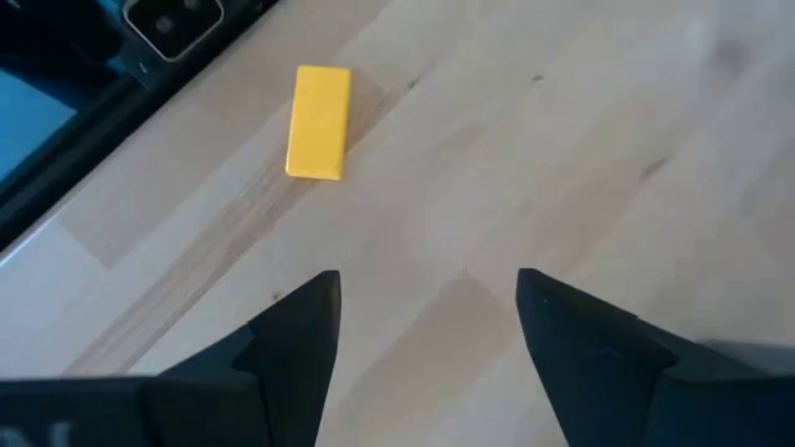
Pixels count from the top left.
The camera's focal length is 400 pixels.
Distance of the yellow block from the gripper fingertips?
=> 15.5cm
